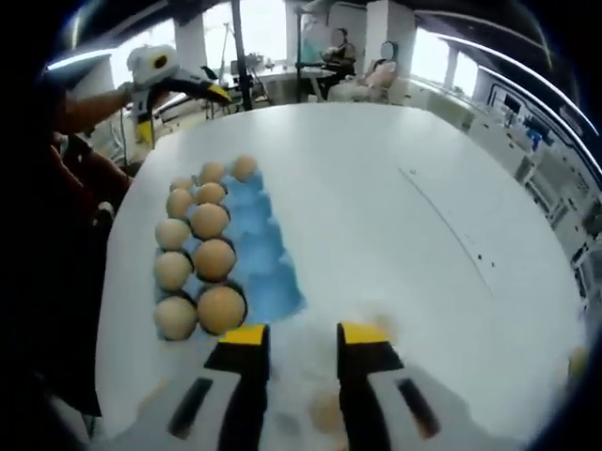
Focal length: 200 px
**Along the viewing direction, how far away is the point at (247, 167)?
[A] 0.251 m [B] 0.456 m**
[A]

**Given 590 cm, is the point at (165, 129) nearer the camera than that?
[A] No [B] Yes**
[B]

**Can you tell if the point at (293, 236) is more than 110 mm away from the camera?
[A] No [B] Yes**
[B]

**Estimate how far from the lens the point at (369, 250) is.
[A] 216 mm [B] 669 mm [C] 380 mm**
[A]

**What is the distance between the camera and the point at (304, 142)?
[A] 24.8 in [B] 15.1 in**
[B]

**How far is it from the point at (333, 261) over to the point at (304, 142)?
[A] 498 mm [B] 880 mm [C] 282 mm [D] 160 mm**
[C]

